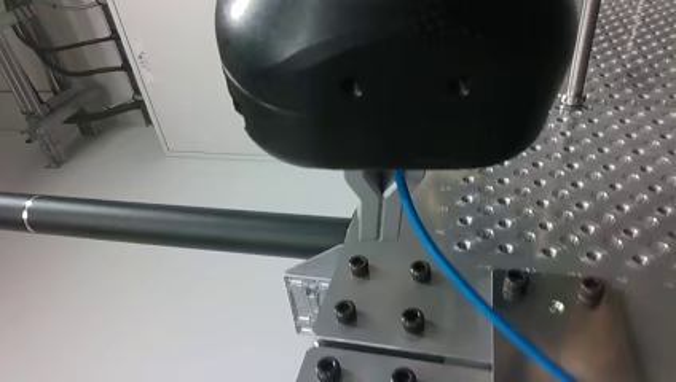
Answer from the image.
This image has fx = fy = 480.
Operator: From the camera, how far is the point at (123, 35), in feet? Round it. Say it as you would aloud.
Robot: five feet
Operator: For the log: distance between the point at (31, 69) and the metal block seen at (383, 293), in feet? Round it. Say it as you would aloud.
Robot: seven feet
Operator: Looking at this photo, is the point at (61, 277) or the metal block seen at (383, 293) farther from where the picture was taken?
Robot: the point at (61, 277)
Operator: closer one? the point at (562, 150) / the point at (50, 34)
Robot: the point at (562, 150)
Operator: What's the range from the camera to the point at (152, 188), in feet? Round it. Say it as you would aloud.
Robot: five feet
